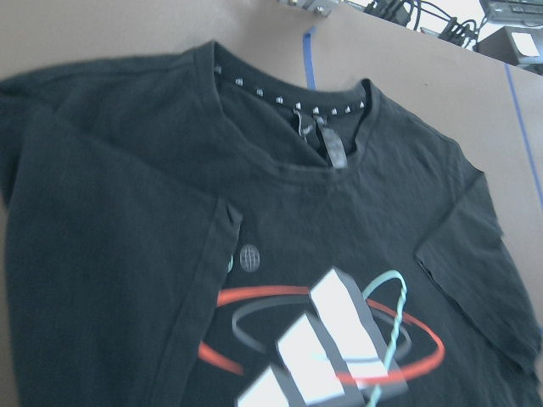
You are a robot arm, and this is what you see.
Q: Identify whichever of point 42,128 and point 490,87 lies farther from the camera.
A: point 490,87
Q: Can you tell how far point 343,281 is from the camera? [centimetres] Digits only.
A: 34.5
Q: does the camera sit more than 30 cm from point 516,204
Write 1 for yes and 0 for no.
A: 1
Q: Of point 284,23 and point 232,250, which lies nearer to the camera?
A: point 232,250
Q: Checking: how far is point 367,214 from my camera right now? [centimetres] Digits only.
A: 37.9
